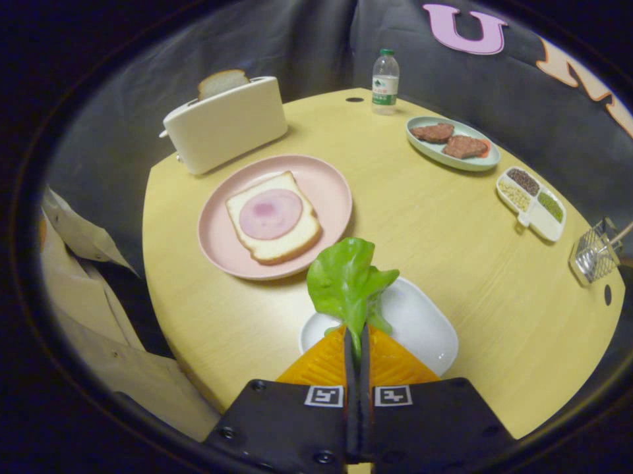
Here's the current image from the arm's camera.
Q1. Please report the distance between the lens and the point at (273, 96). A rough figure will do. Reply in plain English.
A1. Close to 12 inches.

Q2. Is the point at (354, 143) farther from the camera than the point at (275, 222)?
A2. yes

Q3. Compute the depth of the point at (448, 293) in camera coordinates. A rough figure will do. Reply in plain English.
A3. Depth: 8 inches.

